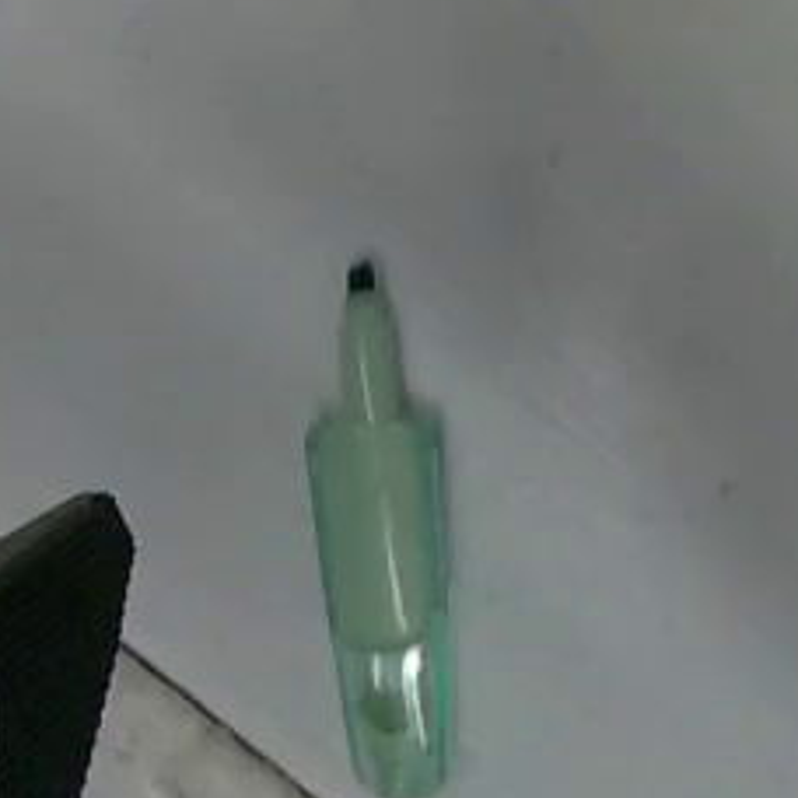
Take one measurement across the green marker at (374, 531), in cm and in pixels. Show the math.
True size ≈ 2.5 cm
Endpoints: (321, 535), (444, 528)
Apparent size = √((444 − 321)² + (535 − 528)²) = 123 px
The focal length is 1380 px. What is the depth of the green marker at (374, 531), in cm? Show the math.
Distance = focal length × true size / apparent size = 1380 × 2.5 / 123 = 28.0 cm
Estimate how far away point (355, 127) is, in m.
0.272
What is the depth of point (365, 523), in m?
0.277
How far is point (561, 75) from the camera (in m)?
0.265
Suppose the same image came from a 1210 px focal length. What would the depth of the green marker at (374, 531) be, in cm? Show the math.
Distance = focal length × true size / apparent size = 1210 × 2.5 / 123 = 24.6 cm
